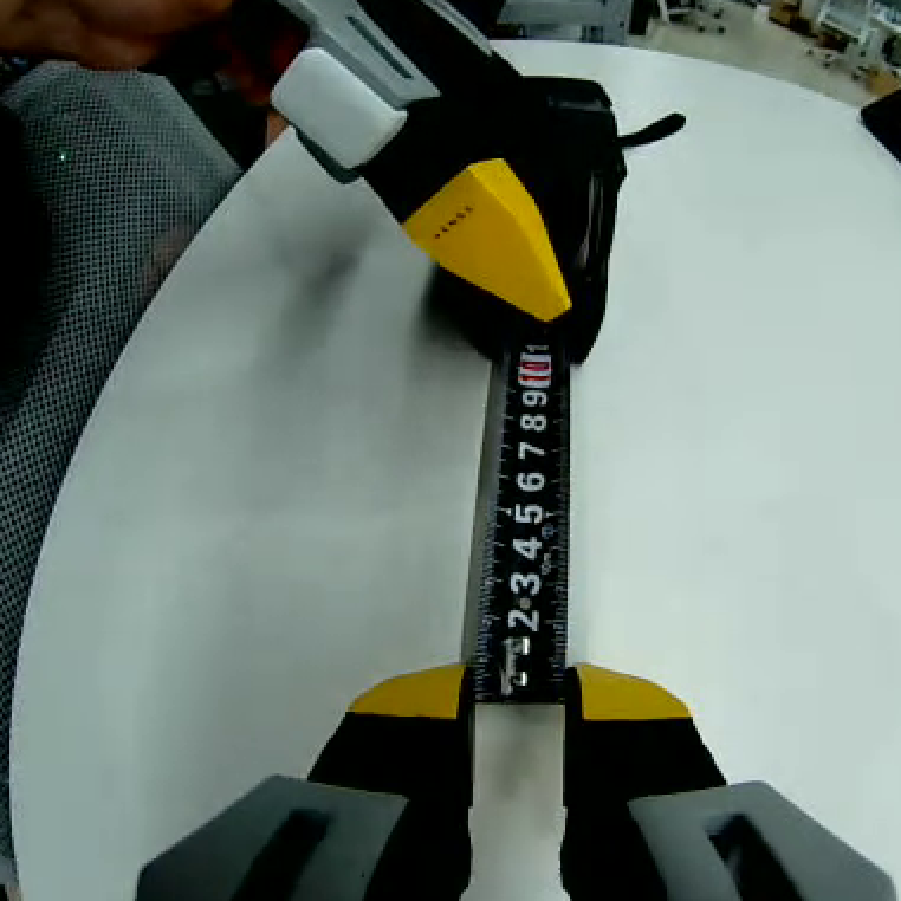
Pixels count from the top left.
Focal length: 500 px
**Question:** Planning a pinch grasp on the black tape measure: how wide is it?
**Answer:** Approximately 21mm.

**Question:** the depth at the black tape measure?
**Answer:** Approximately 118mm.

